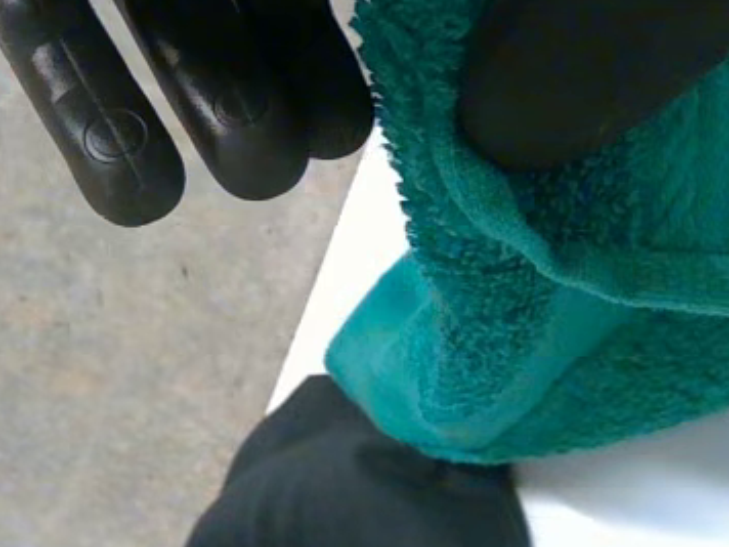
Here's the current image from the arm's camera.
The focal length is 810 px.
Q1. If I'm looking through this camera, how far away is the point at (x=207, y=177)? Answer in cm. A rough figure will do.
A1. roughly 62cm

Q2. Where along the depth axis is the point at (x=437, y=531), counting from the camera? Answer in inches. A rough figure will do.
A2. roughly 10in

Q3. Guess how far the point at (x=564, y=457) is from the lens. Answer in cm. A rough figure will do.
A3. roughly 27cm

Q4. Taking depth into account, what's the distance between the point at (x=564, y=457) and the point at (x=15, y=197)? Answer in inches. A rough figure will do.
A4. roughly 18in

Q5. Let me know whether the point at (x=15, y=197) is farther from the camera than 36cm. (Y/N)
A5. Y

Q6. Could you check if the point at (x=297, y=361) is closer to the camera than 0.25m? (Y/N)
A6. N

